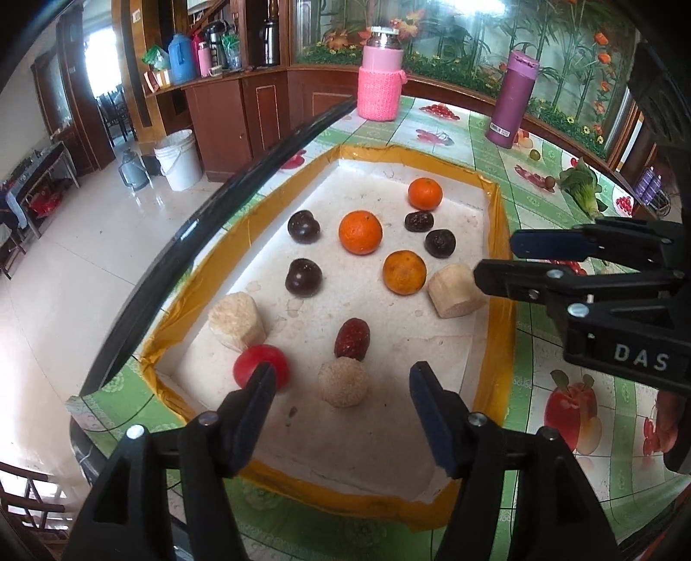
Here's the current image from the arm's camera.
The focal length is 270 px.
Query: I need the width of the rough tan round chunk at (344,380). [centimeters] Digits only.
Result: 2.7
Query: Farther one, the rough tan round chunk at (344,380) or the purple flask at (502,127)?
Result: purple flask
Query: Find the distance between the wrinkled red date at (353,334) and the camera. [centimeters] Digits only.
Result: 15.5
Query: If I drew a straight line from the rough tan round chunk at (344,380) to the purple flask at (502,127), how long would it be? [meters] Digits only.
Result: 0.542
